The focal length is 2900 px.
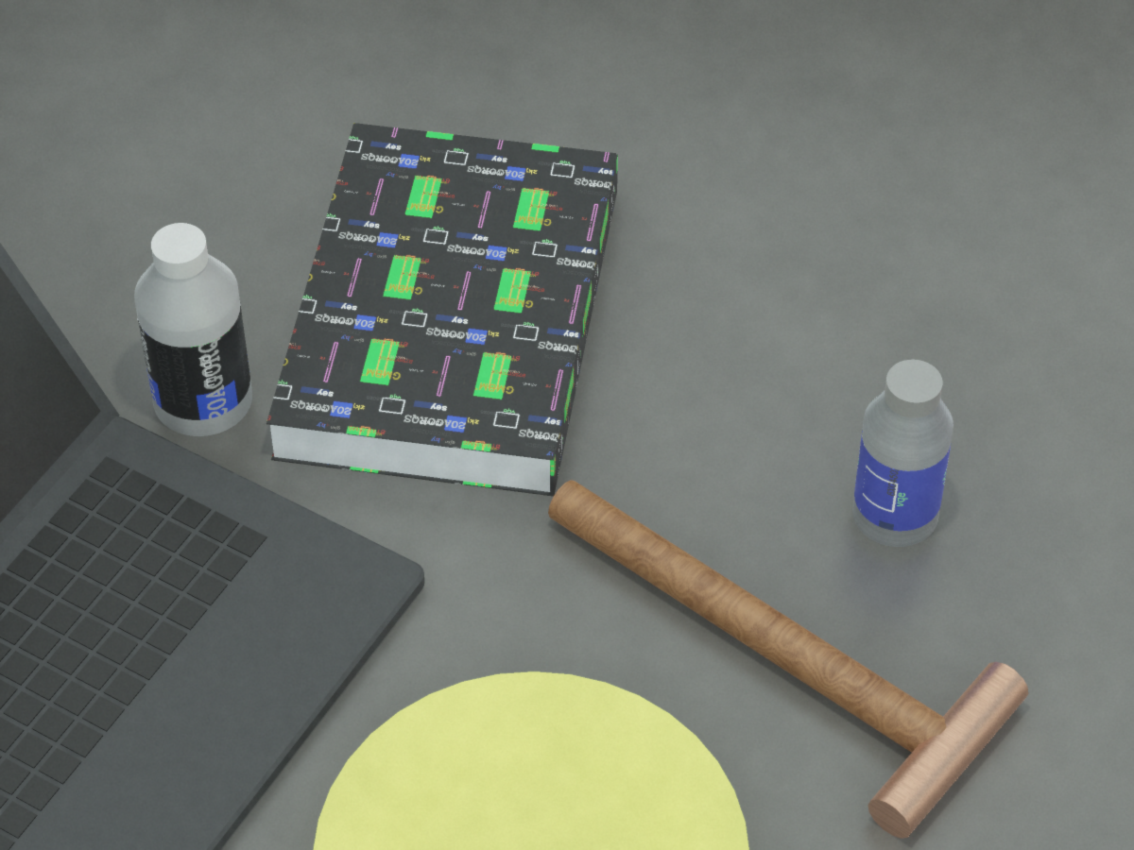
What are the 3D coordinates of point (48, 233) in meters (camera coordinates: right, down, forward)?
(-0.318, -0.117, 1.775)

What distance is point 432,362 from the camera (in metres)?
1.665

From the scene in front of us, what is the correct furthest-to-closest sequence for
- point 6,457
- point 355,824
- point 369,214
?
point 369,214 > point 6,457 > point 355,824

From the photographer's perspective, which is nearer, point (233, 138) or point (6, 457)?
point (6, 457)

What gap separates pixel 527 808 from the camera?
4.966 feet

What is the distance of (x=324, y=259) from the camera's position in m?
1.715

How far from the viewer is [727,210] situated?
1.786 meters

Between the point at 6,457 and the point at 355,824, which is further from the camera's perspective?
the point at 6,457

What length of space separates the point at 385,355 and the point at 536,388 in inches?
3.57

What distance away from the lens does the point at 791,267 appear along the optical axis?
1756 mm

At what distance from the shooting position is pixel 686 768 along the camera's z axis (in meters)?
1.513

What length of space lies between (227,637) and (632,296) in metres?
0.341

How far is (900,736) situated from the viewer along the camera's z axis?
1527mm

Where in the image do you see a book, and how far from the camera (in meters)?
(447, 310), 1.690 meters

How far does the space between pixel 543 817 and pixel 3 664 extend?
1.003ft

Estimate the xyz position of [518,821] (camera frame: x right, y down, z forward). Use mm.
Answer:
(-25, 207, 1509)

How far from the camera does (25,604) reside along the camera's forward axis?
158.5 centimetres

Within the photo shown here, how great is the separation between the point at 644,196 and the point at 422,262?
0.161 meters
